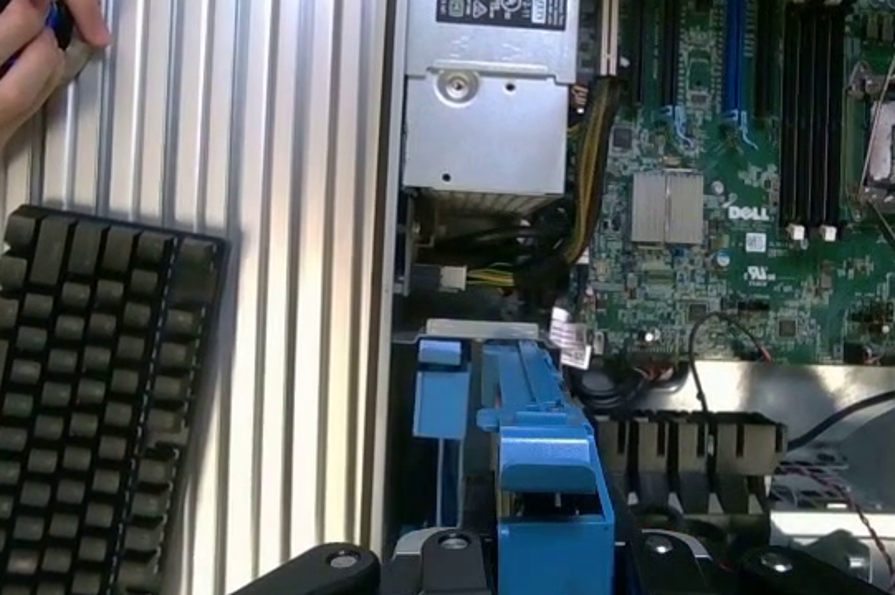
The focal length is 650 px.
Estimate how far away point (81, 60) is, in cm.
38.9
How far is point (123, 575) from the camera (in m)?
0.359
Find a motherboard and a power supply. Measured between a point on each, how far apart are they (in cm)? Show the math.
Motherboard: at (788, 118), depth ≈ 39.7 cm
Power supply: at (490, 35), depth ≈ 24.5 cm
Gap across the image ≈ 18.3 cm
Depth gap = 39.7 - 24.5 = 15.2 cm
Straight-line distance = √(gap across the image² + depth gap²) = √(18.3² + 15.2²) = 23.8 cm
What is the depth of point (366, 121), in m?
0.407
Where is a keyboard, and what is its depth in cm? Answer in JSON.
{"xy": [76, 414], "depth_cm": 35.9}
